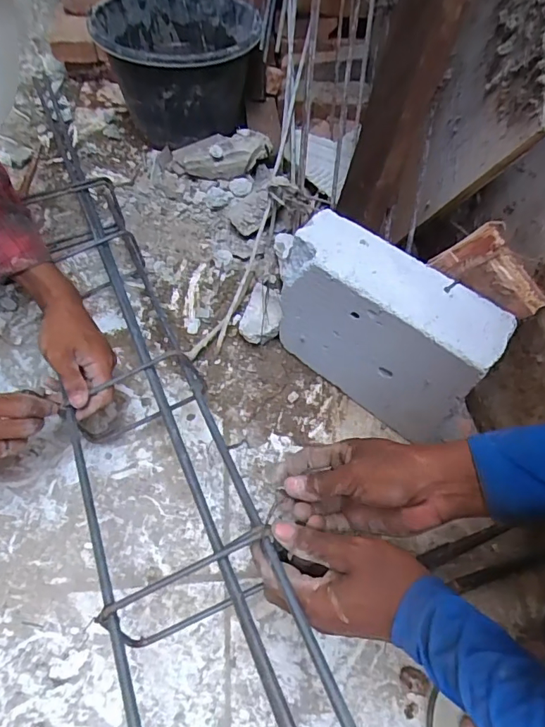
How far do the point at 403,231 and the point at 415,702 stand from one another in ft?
1.747

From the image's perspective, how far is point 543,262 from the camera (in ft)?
1.443

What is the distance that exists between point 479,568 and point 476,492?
0.200 metres

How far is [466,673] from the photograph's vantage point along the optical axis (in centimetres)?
29.7

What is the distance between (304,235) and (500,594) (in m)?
0.430

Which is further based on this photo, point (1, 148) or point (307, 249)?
point (1, 148)

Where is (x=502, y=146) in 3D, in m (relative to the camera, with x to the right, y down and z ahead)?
(0.196, -0.185, 0.401)

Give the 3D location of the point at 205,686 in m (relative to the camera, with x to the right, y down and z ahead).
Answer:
(-0.062, 0.301, 0.457)

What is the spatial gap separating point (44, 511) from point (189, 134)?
67.3 cm

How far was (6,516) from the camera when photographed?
0.535 metres

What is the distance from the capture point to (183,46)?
0.939 metres

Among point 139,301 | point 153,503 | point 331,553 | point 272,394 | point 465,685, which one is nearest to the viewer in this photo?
point 465,685

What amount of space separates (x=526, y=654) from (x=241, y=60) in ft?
2.813

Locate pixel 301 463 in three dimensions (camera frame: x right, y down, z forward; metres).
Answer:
(0.027, 0.093, 0.447)

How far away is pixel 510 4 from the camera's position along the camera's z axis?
398 millimetres

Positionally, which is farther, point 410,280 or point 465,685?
point 410,280

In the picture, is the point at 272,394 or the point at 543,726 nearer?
the point at 543,726

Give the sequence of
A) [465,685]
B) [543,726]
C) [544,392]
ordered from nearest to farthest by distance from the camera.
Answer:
[543,726] → [465,685] → [544,392]

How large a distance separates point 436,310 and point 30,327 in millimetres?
539

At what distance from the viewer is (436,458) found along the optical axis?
1.235ft

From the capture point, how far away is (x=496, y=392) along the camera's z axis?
0.551m

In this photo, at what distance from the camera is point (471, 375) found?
0.433 metres

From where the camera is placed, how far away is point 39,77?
1.027m
